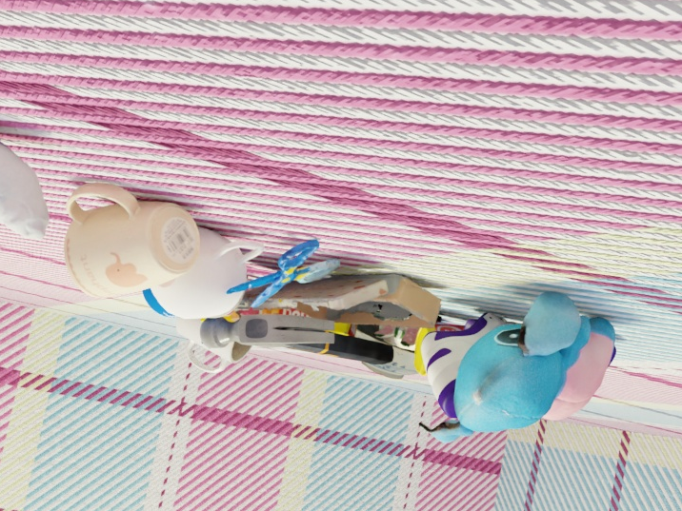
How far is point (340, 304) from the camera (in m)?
0.926
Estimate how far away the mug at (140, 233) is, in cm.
77.3
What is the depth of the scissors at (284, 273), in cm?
84.7
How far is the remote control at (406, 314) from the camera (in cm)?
107.9
